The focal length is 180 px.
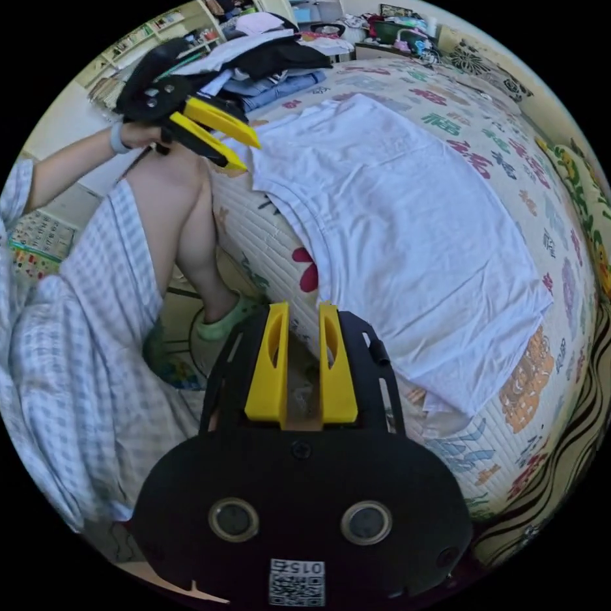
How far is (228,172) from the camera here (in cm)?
32.0

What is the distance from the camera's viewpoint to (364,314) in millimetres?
247

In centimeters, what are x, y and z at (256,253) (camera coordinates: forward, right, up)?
(32.6, -9.1, 9.7)

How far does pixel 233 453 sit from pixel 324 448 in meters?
0.027

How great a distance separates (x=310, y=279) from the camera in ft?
0.927

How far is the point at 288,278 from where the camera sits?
0.304m

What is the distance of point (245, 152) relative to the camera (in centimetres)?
32.4

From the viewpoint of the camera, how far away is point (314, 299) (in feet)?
0.942

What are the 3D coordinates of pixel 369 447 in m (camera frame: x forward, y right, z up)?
(0.043, 0.019, -0.042)

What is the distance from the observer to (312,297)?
0.288 m

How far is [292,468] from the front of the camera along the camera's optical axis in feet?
0.127

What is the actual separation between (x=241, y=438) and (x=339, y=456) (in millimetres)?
30

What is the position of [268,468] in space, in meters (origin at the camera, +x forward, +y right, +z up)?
(0.038, -0.010, -0.045)

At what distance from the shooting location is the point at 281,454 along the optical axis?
42mm

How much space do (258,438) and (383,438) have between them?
0.038 meters
